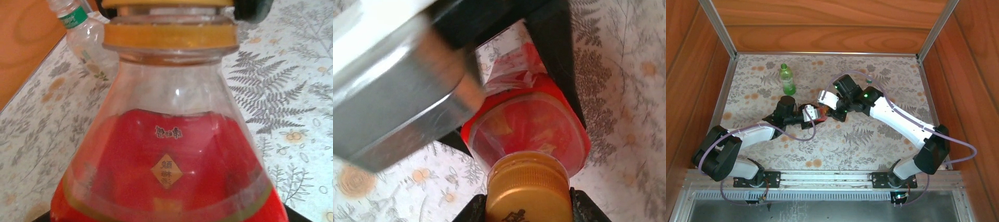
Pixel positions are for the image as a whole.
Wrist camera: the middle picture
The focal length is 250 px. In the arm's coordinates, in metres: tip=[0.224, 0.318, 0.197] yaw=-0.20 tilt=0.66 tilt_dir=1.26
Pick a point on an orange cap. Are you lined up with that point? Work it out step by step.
Orange cap: pixel (528, 203)
Spot straight below the gripper: (527, 204)
Offset right in the image ≈ 0.000 m
Offset up in the image ≈ 0.002 m
Image right, in the arm's axes = (cos(yaw), sin(yaw)) = (cos(-0.20), sin(-0.20)) = (0.980, -0.199)
Image up, in the arm's axes = (-sin(yaw), cos(yaw)) = (0.199, 0.980)
Move = offset right · image right + offset up · image up = 0.000 · (0.980, -0.199) + 0.002 · (0.199, 0.980) = (0.000, 0.002) m
Target = tip + move = (0.224, 0.318) + (0.000, 0.002) = (0.224, 0.320) m
Distance to move = √(0.000² + 0.002²) = 0.002 m
Lined up (within 0.02 m)? 0.002 < 0.02, so yes
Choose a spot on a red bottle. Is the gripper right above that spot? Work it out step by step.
Red bottle: pixel (531, 128)
Spot straight below the gripper: (527, 204)
Offset right in the image ≈ 0.004 m
Offset up in the image ≈ 0.031 m
Image right, in the arm's axes = (cos(yaw), sin(yaw)) = (cos(-0.20), sin(-0.20)) = (0.980, -0.199)
Image up, in the arm's axes = (-sin(yaw), cos(yaw)) = (0.199, 0.980)
Move = offset right · image right + offset up · image up = 0.004 · (0.980, -0.199) + 0.031 · (0.199, 0.980) = (0.010, 0.030) m
Target = tip + move = (0.224, 0.318) + (0.010, 0.030) = (0.234, 0.348) m
Distance to move = √(0.010² + 0.030²) = 0.032 m
Lined up (within 0.02 m)? 0.032 ≥ 0.02, so no
